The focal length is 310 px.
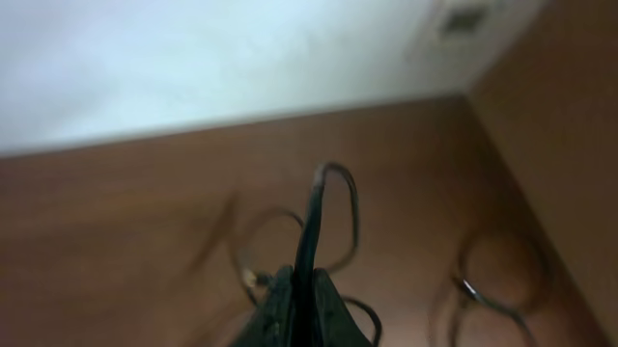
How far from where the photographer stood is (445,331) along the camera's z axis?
511 mm

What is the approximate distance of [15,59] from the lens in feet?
1.258

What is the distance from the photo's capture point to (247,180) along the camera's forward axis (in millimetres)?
566

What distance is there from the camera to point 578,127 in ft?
1.814

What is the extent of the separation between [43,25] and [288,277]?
448 millimetres

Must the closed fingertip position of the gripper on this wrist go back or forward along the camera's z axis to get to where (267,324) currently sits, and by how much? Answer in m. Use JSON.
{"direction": "back", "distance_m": 0.033}

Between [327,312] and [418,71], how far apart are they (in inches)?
26.32

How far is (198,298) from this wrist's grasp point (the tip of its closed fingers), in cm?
43.7

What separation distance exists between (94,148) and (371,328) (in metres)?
0.555

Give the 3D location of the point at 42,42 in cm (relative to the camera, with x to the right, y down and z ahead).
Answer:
(-31.7, -15.6, 37.4)

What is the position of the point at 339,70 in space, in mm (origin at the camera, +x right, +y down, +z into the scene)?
(60, -186, 574)

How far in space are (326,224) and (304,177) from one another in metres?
0.096

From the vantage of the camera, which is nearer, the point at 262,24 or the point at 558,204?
the point at 262,24

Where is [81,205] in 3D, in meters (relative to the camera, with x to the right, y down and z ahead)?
(-0.360, 0.054, 0.498)

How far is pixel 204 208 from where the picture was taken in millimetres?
531

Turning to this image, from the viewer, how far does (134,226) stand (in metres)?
0.498

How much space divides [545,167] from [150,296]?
29.54 inches

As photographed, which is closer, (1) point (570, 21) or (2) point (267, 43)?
(2) point (267, 43)

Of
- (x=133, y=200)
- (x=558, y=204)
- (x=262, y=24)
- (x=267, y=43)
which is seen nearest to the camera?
(x=262, y=24)

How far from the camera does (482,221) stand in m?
0.613

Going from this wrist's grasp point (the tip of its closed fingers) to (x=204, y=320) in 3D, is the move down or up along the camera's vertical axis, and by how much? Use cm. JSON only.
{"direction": "down", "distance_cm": 18.4}

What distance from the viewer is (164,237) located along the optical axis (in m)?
0.500

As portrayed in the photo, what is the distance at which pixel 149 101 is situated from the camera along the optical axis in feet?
1.667

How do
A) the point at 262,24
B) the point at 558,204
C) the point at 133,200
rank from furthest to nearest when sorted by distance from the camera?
the point at 558,204
the point at 133,200
the point at 262,24

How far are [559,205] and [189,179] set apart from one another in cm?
70.0

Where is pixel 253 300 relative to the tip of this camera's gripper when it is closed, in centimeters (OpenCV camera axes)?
(-8.1, 16.3, 38.7)

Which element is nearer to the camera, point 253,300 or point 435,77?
point 253,300
